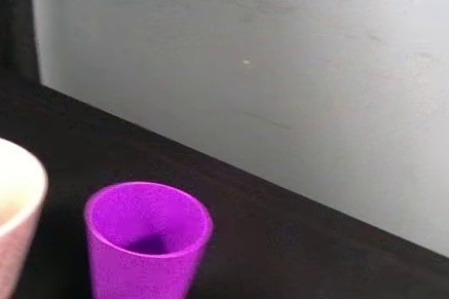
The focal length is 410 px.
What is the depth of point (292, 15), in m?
0.650
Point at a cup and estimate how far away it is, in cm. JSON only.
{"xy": [149, 230], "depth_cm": 25.1}
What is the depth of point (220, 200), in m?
0.391
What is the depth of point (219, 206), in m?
0.384
